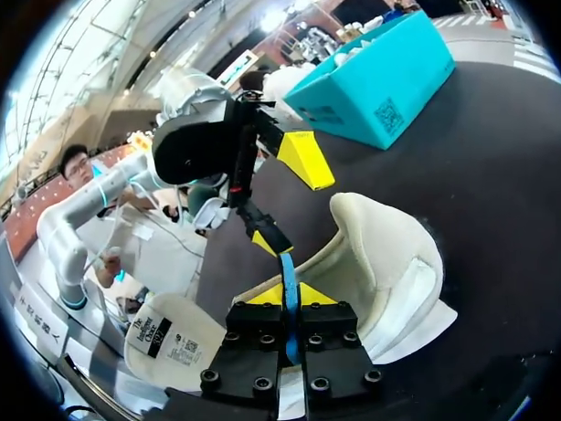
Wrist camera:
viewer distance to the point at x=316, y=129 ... 51.5cm.
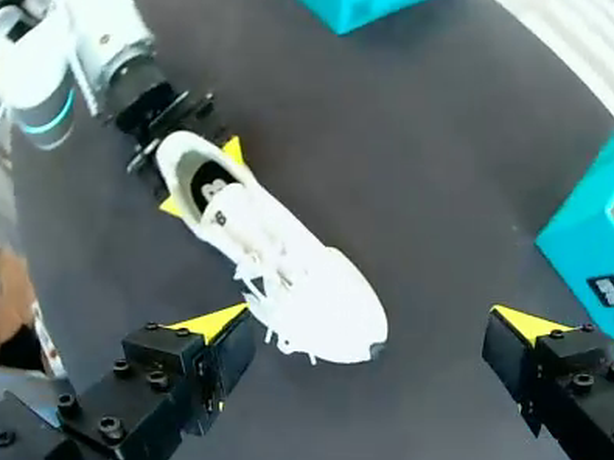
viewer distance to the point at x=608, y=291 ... 25.4cm.
